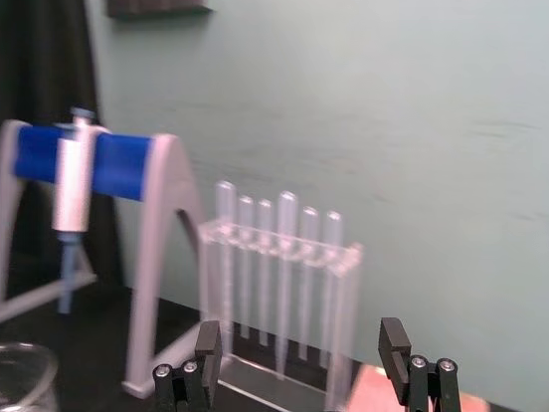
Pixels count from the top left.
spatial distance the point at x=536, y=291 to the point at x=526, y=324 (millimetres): 67
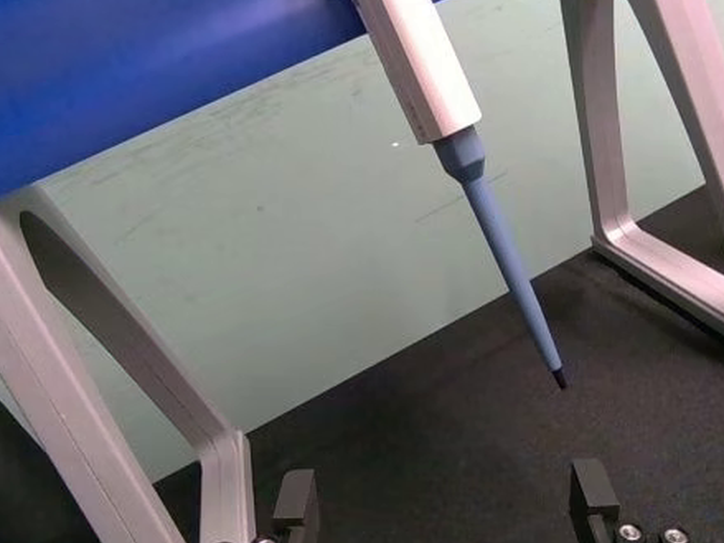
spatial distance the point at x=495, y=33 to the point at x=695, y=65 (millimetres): 456
